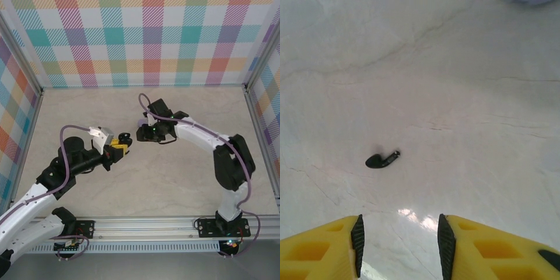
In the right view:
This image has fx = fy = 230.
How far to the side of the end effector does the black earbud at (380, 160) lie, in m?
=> 0.017 m to the left
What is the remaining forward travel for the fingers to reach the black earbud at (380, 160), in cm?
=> 11.4 cm
